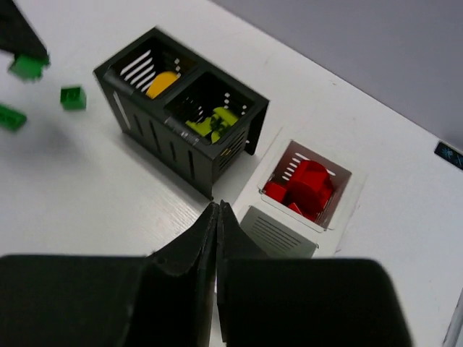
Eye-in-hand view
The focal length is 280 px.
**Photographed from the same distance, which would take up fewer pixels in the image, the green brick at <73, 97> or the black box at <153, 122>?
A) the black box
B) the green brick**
B

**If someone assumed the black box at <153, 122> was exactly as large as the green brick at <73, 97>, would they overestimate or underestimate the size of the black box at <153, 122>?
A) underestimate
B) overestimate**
A

